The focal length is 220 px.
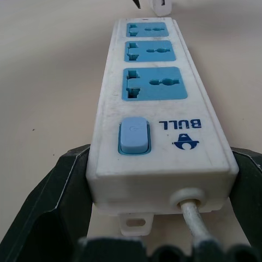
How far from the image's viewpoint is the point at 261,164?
6.8 centimetres

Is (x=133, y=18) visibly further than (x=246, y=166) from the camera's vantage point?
Yes

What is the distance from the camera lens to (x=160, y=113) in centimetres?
9.7

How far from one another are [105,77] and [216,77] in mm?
110

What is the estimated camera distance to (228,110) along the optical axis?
15.5 centimetres

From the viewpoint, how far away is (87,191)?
3.15 inches

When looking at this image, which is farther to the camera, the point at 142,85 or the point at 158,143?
the point at 142,85

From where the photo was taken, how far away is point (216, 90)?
174mm

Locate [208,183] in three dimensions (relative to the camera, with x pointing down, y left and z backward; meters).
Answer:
(0.019, -0.028, -0.077)

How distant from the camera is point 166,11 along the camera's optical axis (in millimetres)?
292

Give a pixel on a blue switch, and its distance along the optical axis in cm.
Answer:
(134, 135), 8.3 cm

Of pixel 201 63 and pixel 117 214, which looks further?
pixel 201 63

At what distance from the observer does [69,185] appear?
65 millimetres

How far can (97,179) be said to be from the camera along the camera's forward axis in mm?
75

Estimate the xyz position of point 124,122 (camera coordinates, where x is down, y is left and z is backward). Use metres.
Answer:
(-0.004, 0.002, -0.089)

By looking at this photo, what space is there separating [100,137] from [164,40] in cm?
10.4

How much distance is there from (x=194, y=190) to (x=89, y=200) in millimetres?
39

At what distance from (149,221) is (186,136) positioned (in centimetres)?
4.0
